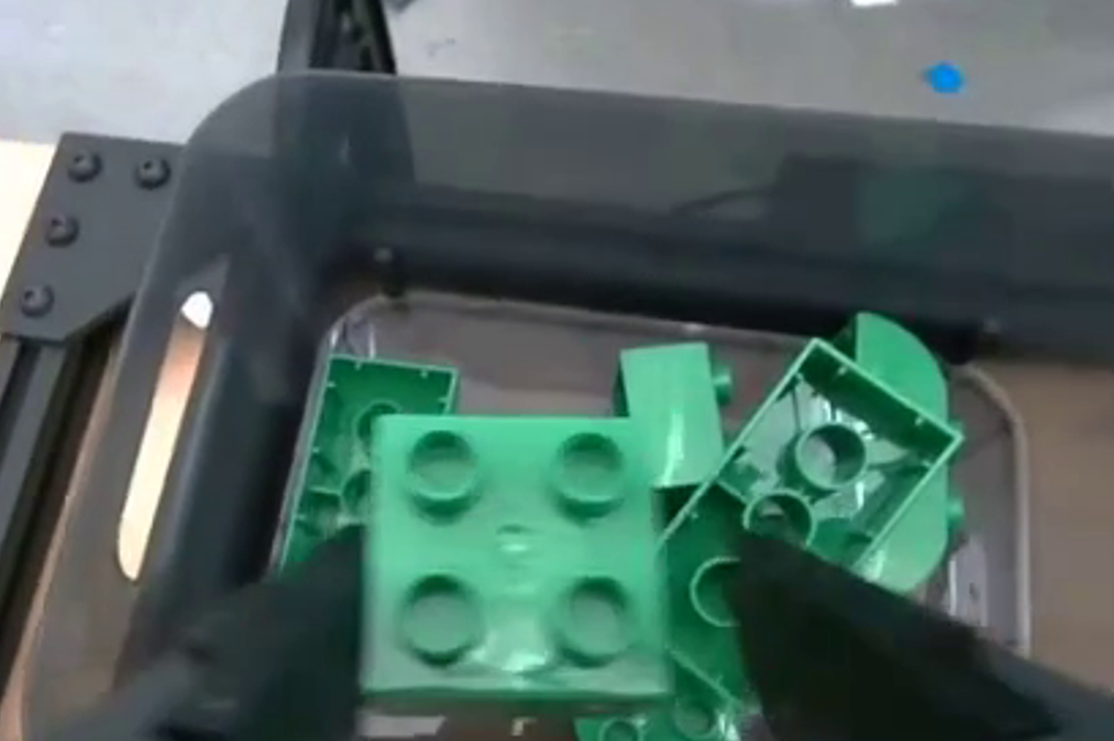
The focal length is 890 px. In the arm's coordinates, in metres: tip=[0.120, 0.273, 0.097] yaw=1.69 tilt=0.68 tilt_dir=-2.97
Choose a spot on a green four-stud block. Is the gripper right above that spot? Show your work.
Green four-stud block: at (499, 570)
Spot straight below the gripper: (543, 591)
Error right in the image ~ -0.006 m
Error up in the image ~ 0.003 m
Image right, in the arm's axes = (cos(yaw), sin(yaw)) = (cos(1.69), sin(1.69)) = (-0.119, 0.993)
Image up, in the arm's axes = (-sin(yaw), cos(yaw)) = (-0.993, -0.119)
Move = error right * image right + error up * image up = -0.006 * (-0.119, 0.993) + 0.003 * (-0.993, -0.119) = (-0.002, -0.006) m
New position = tip + move = (0.120, 0.273) + (-0.002, -0.006) = (0.118, 0.267) m
Distance to move = sqrt((-0.002)**2 + (-0.006)**2) = 0.006 m
Lined up (within 0.02 m)? 0.006 < 0.02, so yes
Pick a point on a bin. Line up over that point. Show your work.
Bin: at (676, 257)
Spot straight below the gripper: (543, 591)
Error right in the image ~ 0.035 m
Error up in the image ~ 0.085 m
Image right, in the arm's axes = (cos(yaw), sin(yaw)) = (cos(1.69), sin(1.69)) = (-0.119, 0.993)
Image up, in the arm's axes = (-sin(yaw), cos(yaw)) = (-0.993, -0.119)
Move = error right * image right + error up * image up = 0.035 * (-0.119, 0.993) + 0.085 * (-0.993, -0.119) = (-0.089, 0.025) m
New position = tip + move = (0.120, 0.273) + (-0.089, 0.025) = (0.031, 0.298) m
Distance to move = sqrt((-0.089)**2 + 0.025**2) = 0.092 m
Already lined up (within 0.02 m)? 0.092 >= 0.02, so no
